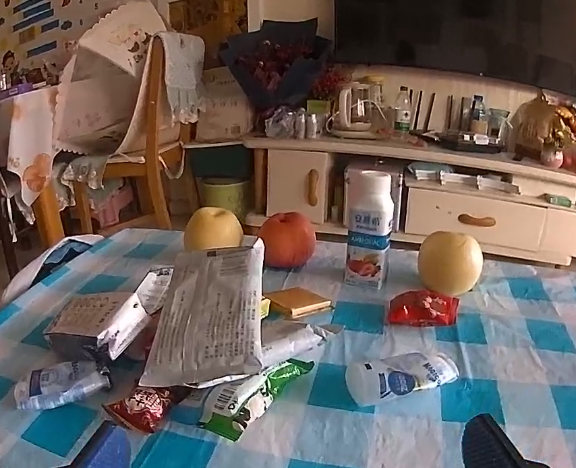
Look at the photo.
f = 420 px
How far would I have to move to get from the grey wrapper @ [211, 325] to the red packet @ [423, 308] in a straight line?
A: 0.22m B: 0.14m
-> A
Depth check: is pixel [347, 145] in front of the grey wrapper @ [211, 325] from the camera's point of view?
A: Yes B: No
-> B
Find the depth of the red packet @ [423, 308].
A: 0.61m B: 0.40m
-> B
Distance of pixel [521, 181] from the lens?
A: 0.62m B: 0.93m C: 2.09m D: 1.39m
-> D
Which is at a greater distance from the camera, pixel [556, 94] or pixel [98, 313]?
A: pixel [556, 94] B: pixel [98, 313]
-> A
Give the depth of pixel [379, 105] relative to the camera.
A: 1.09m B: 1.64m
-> B
